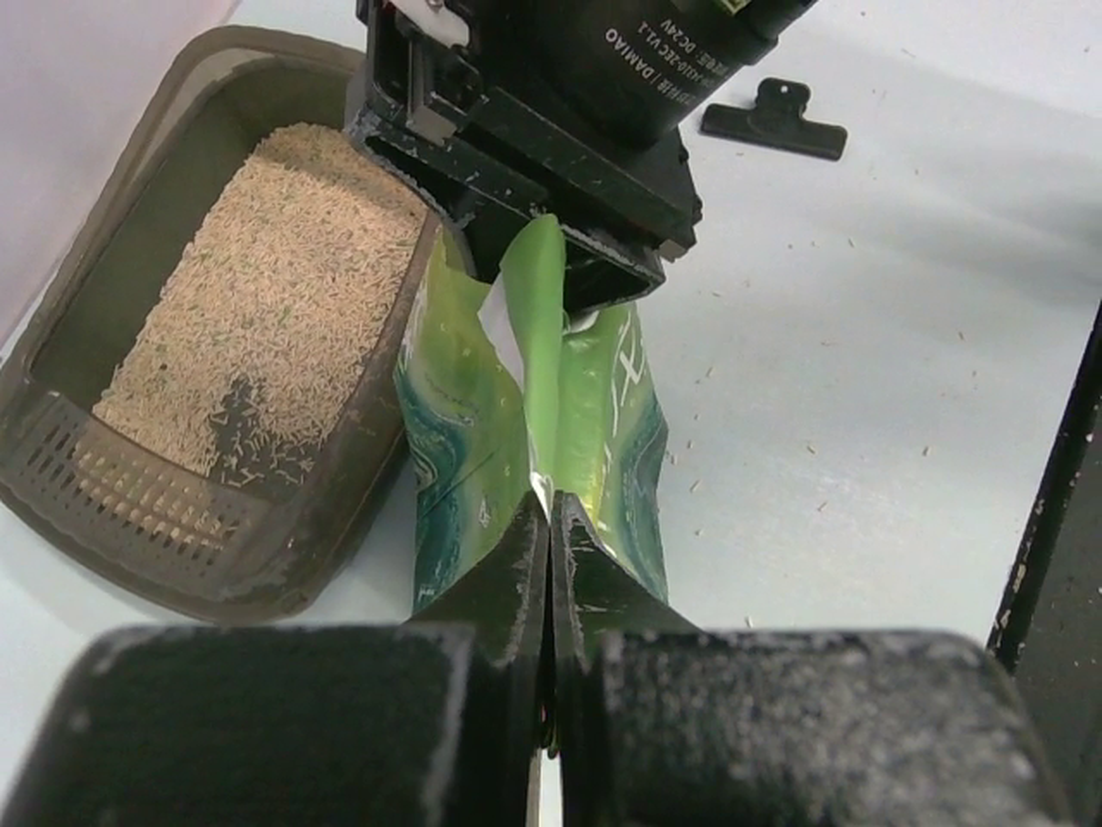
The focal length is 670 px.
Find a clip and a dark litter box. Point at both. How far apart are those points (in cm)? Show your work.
Clip: at (773, 116), depth ≈ 47.5 cm
Dark litter box: at (222, 567), depth ≈ 35.8 cm
Gap in the image plane ≈ 44.5 cm
Depth gap = 47.5 - 35.8 = 11.7 cm
Distance = sqrt(gap in the image plane^2 + depth gap^2) = sqrt(44.5^2 + 11.7^2) = 46.0 cm
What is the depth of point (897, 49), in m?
0.491
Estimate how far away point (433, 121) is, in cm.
14.3
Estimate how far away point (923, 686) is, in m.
0.032
